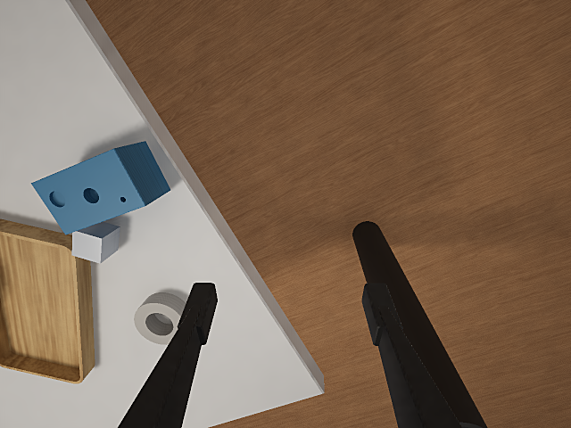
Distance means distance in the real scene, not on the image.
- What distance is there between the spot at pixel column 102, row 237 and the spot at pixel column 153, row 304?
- 0.090 metres
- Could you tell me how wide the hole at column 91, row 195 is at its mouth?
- 0.014 metres
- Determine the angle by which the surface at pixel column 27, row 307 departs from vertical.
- 90°
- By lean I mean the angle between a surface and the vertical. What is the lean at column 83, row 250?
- 90°
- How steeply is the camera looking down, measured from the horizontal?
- 69°
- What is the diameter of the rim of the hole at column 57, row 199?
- 0.014 metres
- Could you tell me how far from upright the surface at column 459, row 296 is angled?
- 90°
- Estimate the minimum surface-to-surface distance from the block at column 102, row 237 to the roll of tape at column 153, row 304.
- 0.063 metres
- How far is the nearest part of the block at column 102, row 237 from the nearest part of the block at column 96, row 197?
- 0.006 metres
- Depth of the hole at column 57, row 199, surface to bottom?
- 0.004 metres
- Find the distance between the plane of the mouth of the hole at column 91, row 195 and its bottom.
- 0.008 metres
